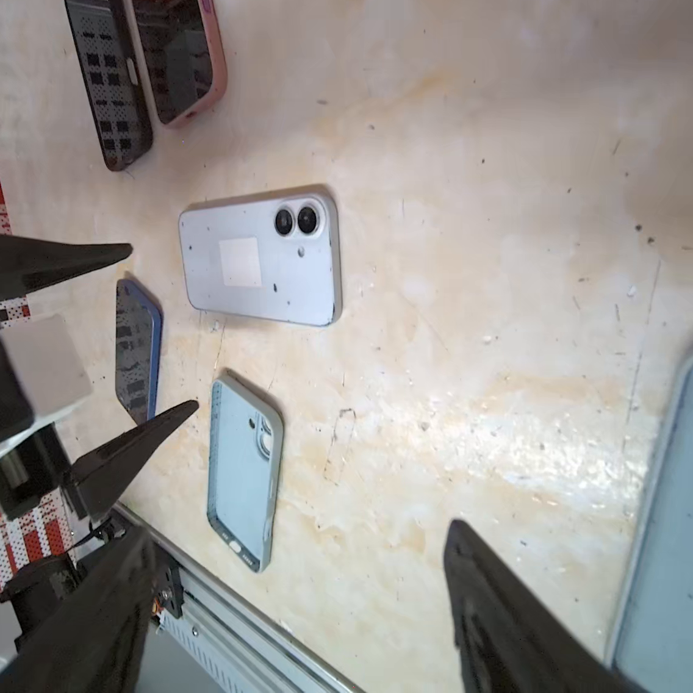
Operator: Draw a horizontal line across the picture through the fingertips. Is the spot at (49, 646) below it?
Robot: yes
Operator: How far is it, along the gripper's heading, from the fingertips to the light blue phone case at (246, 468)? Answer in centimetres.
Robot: 18.2 centimetres
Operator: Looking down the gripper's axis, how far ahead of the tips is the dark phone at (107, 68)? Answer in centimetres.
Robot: 32.3 centimetres
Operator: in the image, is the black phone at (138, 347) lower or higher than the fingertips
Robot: higher
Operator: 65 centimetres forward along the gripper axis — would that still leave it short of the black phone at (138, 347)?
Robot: no
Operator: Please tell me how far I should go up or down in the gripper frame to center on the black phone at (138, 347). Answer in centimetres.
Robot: 11.6 centimetres down
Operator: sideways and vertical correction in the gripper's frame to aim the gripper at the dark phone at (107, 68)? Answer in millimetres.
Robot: 147 millimetres left, then 107 millimetres up
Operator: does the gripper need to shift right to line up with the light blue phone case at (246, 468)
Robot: no
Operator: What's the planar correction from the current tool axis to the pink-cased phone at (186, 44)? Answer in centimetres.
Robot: 6.5 centimetres left, then 11.6 centimetres up
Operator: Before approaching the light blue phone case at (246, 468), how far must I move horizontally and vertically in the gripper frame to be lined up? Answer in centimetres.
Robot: 3.5 centimetres left, then 16.1 centimetres down
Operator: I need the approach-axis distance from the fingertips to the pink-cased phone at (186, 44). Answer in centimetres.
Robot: 24.7 centimetres
